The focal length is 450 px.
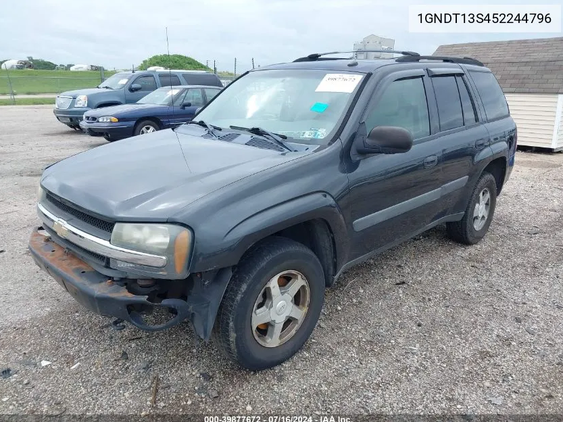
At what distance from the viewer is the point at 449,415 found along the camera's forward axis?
245 centimetres

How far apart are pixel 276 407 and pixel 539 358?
177cm

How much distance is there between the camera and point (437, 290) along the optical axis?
384 cm

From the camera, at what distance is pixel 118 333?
308 cm

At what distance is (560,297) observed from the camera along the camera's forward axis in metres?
3.75

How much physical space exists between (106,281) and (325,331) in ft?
5.05

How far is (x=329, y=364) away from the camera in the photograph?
2836mm

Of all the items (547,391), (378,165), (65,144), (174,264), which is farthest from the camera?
(65,144)

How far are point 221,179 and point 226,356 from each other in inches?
39.5

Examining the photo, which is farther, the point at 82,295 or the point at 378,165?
the point at 378,165

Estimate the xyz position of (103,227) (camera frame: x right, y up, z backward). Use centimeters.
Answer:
(-95, -9, -241)

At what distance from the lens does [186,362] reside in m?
2.81

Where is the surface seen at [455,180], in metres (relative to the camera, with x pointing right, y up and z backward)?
(1.57, 0.28, -4.06)

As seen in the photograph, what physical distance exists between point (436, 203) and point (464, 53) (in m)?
13.3

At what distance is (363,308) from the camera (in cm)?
351

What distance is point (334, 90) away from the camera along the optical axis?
3293mm

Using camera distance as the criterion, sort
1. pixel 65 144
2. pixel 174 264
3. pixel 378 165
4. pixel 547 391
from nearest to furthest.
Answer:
pixel 174 264 → pixel 547 391 → pixel 378 165 → pixel 65 144

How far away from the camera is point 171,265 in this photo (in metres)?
2.21

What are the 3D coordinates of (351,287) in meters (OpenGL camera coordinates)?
(0.59, -0.65, -3.82)

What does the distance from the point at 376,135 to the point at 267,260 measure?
1128 millimetres

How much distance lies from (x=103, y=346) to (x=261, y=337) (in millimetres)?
1067

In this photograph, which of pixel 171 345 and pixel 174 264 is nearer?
pixel 174 264

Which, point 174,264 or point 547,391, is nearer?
point 174,264
